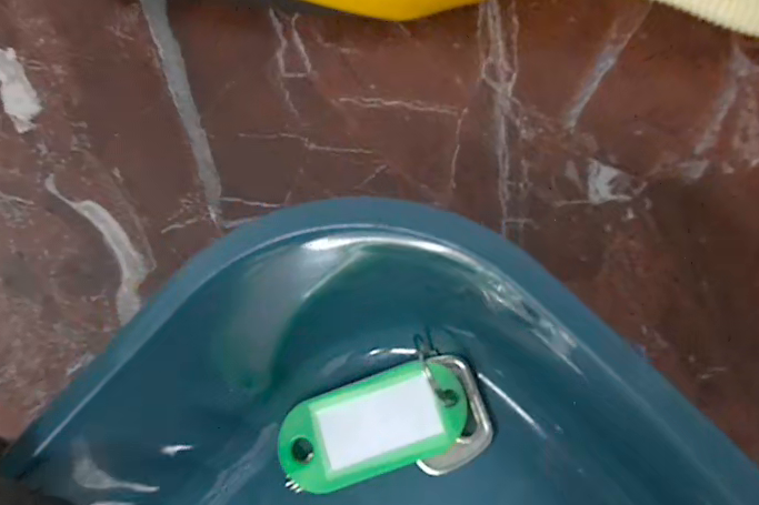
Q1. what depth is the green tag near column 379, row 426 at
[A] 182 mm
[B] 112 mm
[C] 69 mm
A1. A

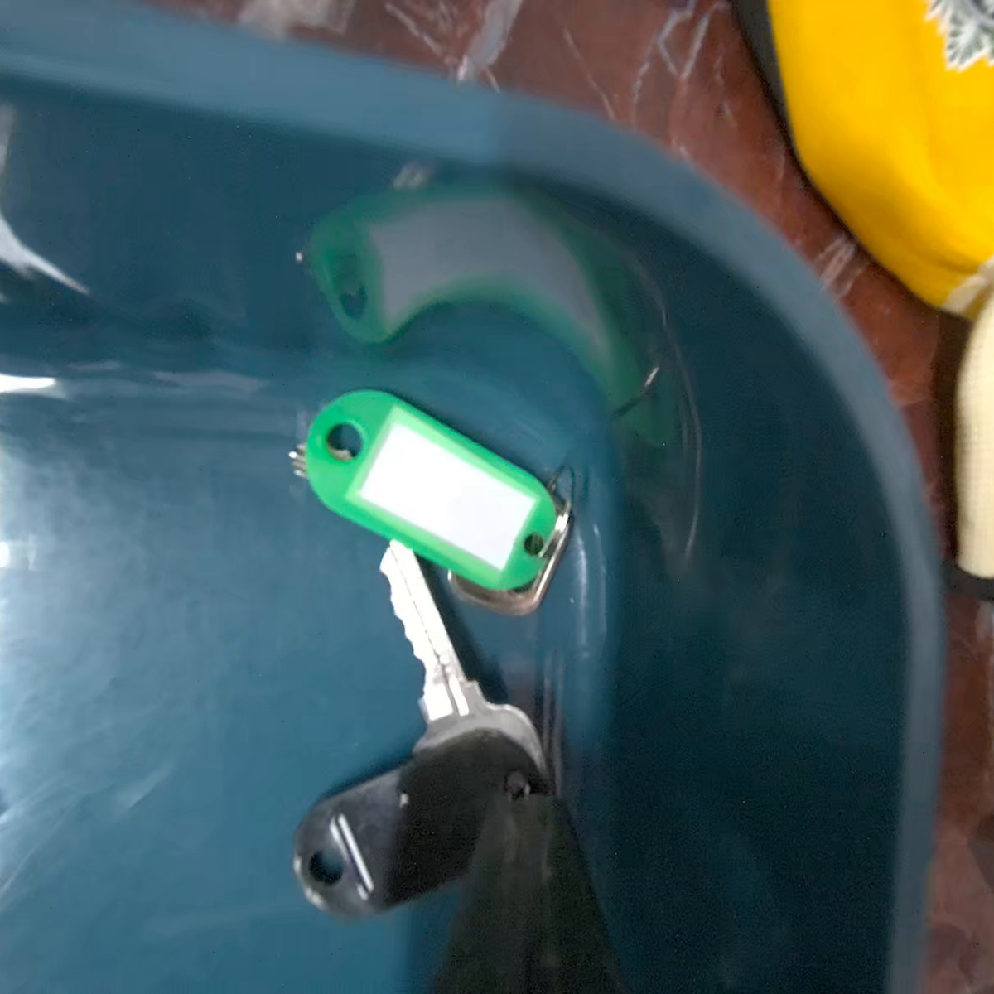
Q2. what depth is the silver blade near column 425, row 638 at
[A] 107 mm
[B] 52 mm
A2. A

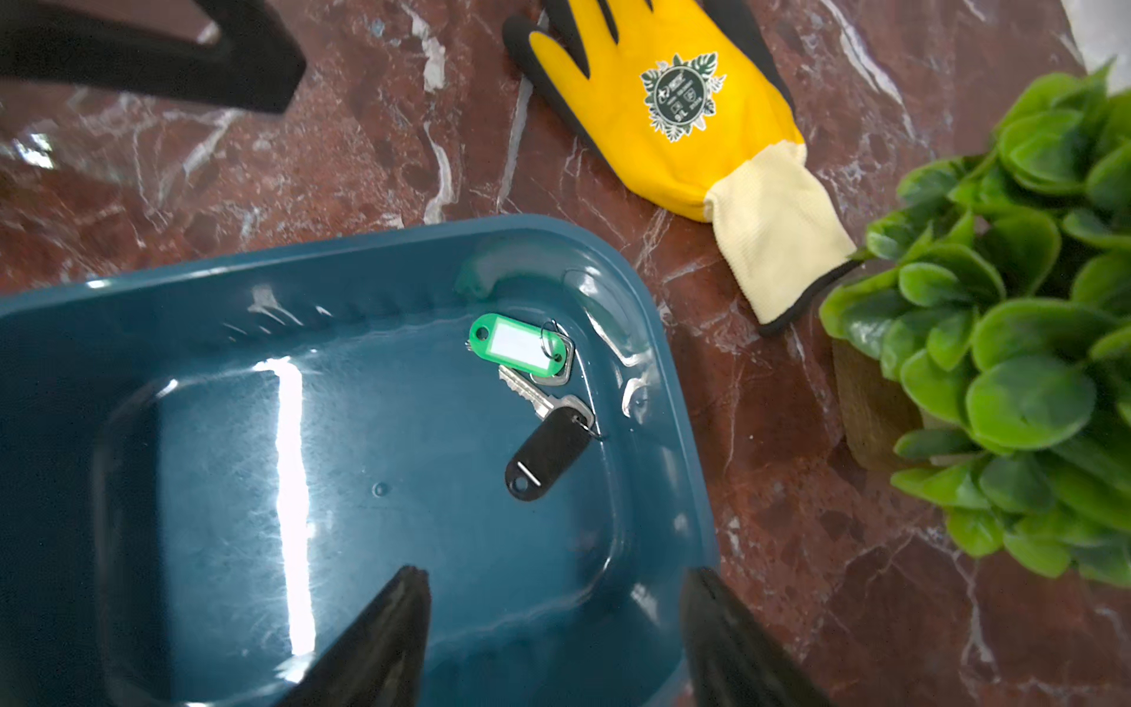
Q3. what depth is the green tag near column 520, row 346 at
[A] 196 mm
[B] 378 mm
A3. A

